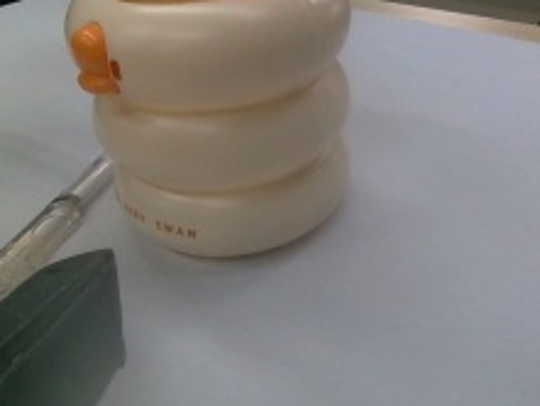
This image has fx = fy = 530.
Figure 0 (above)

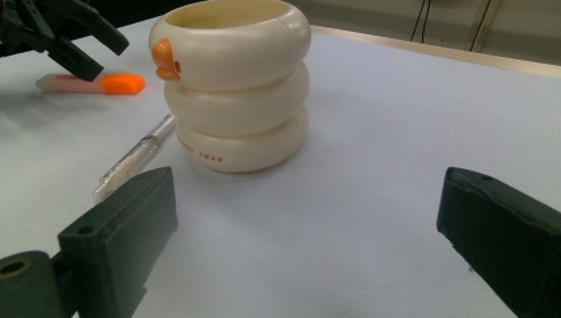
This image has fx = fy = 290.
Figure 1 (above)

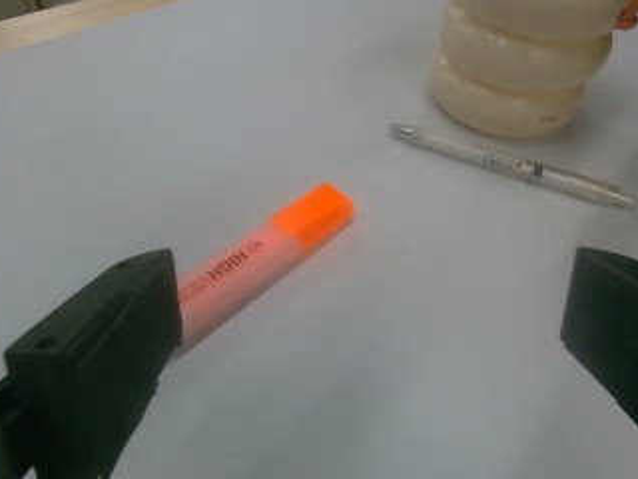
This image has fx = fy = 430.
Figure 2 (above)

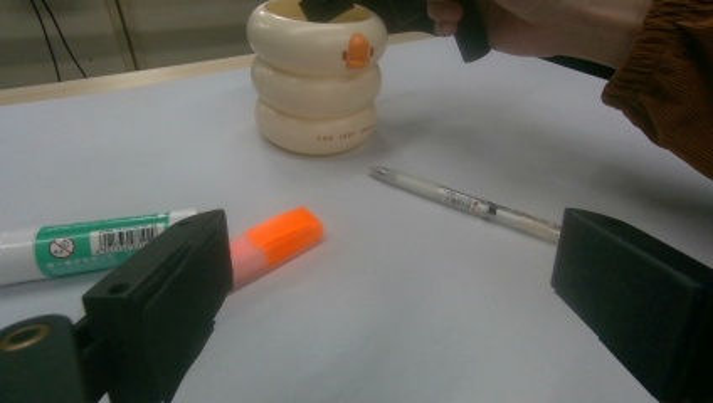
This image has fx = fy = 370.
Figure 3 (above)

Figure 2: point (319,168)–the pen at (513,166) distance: 11.5 cm
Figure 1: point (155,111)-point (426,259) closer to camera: point (426,259)
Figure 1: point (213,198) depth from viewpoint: 19.1 cm
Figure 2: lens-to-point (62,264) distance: 21.0 cm
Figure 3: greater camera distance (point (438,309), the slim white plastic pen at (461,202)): the slim white plastic pen at (461,202)
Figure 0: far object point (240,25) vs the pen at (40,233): the pen at (40,233)
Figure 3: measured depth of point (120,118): 31.0 cm
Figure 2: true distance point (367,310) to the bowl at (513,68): 16.2 cm
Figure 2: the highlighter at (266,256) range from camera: 20.2 cm
